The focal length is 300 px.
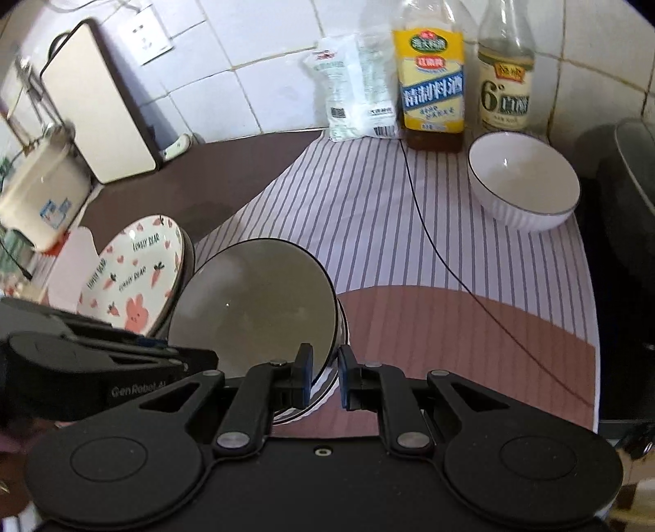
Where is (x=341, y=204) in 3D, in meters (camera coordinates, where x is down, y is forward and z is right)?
(-0.091, 0.328, 0.018)

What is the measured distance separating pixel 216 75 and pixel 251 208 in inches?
9.51

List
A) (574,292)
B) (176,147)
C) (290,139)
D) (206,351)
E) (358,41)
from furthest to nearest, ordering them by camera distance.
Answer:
(176,147) > (290,139) > (358,41) > (574,292) > (206,351)

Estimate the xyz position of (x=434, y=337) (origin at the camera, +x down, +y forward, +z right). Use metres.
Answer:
(0.042, 0.235, 0.090)

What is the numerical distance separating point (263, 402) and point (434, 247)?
245 mm

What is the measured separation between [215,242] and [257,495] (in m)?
0.343

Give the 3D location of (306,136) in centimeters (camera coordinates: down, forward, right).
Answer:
(-22.5, 41.7, -2.8)

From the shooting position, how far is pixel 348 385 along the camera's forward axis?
9.6 centimetres

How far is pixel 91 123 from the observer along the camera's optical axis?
1.359 ft

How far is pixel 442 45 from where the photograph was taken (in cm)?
21.7

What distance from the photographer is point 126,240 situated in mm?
346

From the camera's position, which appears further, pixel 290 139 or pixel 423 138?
pixel 290 139

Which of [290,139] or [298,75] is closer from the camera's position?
[298,75]

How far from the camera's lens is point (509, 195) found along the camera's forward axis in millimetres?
274

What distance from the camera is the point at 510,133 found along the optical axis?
0.252 m

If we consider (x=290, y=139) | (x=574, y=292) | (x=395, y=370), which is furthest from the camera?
(x=290, y=139)

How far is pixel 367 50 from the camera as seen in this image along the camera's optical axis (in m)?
0.290

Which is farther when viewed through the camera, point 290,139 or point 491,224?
point 290,139

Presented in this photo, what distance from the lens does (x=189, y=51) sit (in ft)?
1.060

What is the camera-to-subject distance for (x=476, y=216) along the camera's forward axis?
0.280 meters

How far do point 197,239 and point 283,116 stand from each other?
0.786 ft

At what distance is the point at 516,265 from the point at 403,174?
16.7cm

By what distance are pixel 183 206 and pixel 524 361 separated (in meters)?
0.464
